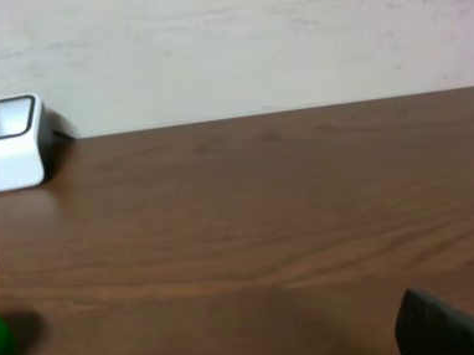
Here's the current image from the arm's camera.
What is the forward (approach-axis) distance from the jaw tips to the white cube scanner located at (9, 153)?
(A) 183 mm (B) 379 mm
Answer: B
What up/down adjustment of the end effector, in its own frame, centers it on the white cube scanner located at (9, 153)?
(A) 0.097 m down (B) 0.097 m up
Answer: A
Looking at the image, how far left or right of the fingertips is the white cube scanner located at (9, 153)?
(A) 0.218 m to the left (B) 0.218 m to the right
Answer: A
